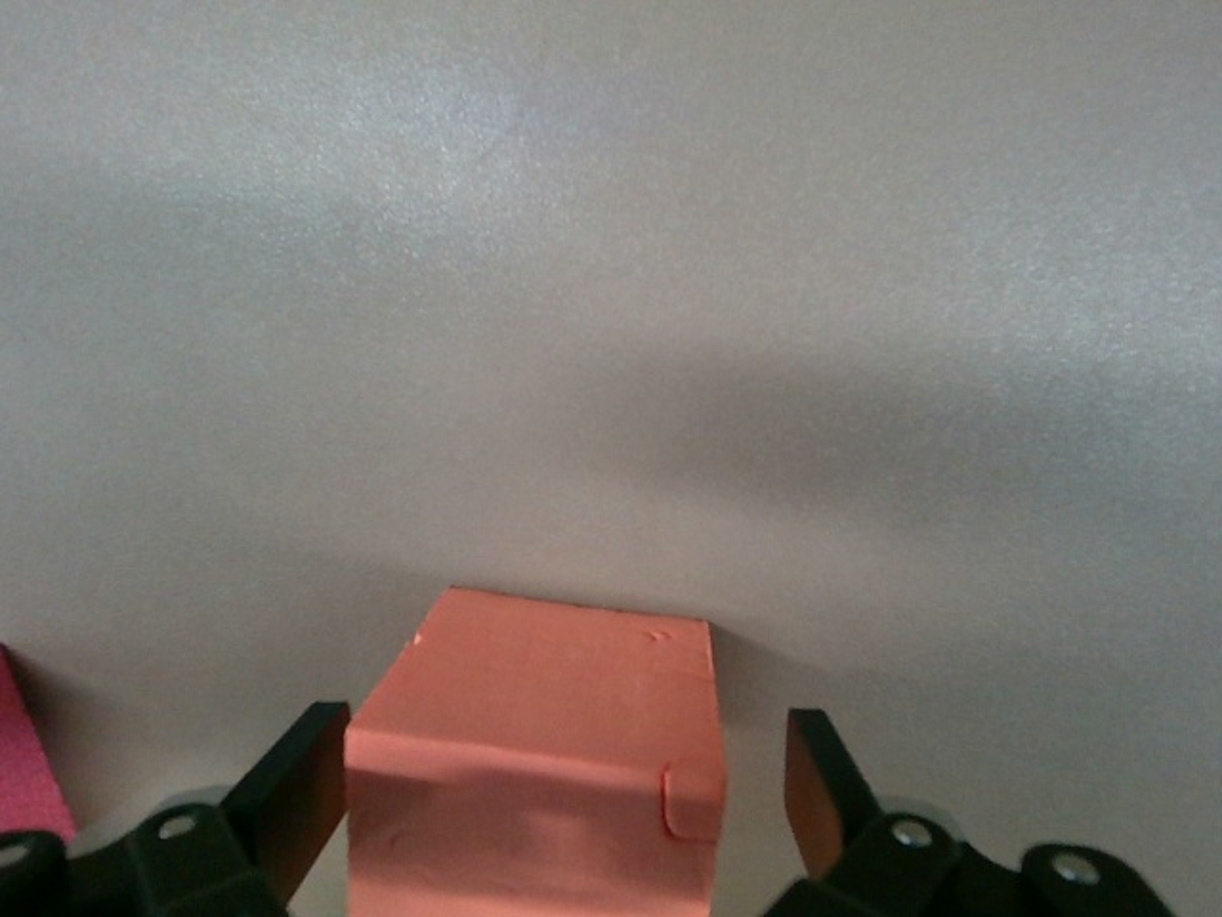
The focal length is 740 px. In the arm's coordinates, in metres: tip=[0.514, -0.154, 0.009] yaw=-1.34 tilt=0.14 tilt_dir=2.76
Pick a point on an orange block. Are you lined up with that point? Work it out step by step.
Orange block: at (545, 767)
Going straight down, the gripper lands at: (570, 746)
Gap right in the picture ≈ 0.003 m
Gap up in the picture ≈ 0.025 m, after correcting for the viewing angle (in raw pixels, the point is below the landing spot)
Picture right, in the arm's axes = (cos(yaw), sin(yaw)) = (cos(-1.34), sin(-1.34)) = (0.229, -0.973)
Picture up, in the arm's axes = (-sin(yaw), cos(yaw)) = (0.973, 0.229)
Move = gap right · picture right + gap up · picture up = 0.003 · (0.229, -0.973) + 0.025 · (0.973, 0.229) = (0.025, 0.003) m
Target = tip + move = (0.514, -0.154) + (0.025, 0.003) = (0.539, -0.151) m
Distance to move = √(0.025² + 0.003²) = 0.025 m
Lined up (within 0.02 m)? 0.025 ≥ 0.02, so no
